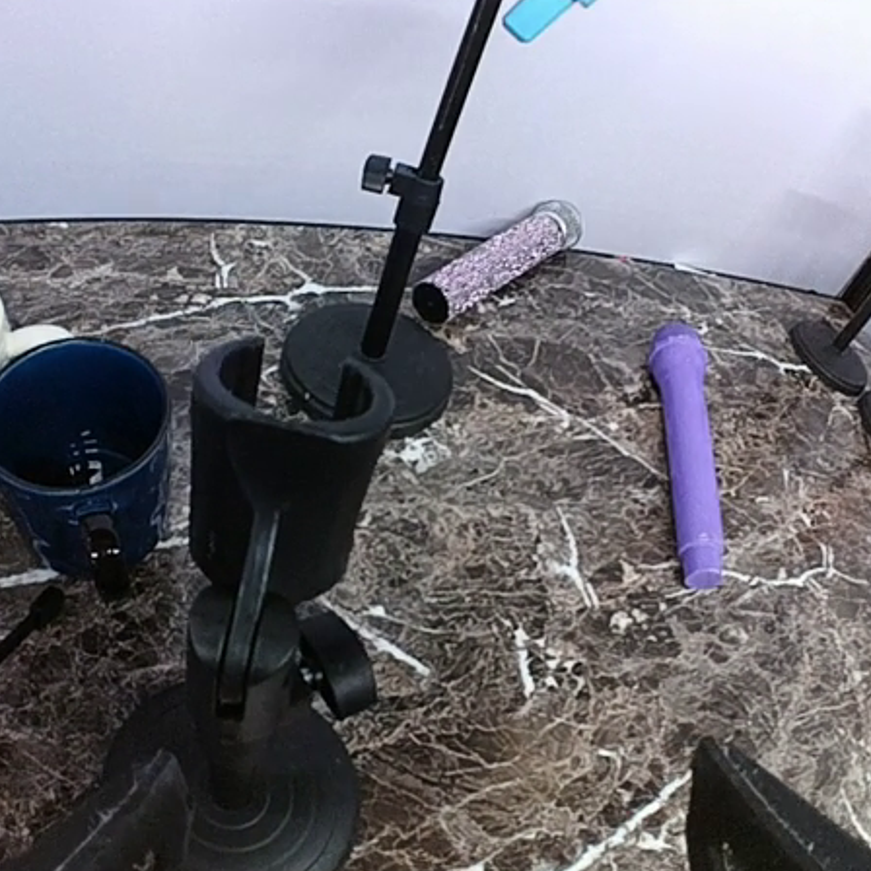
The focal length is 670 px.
Q1. If this photo were rotated a quarter turn clockwise, which part would the blue mug end up in, bottom or top?
A1. top

Q2. In which direction, rightward or leftward from the camera, would a sideways sweep of the blue mug bring it into contact with the blue microphone?
A2. rightward

Q3. Camera's-eye view: which sideways move, left or right, would risk hitting the blue microphone?
A3. right

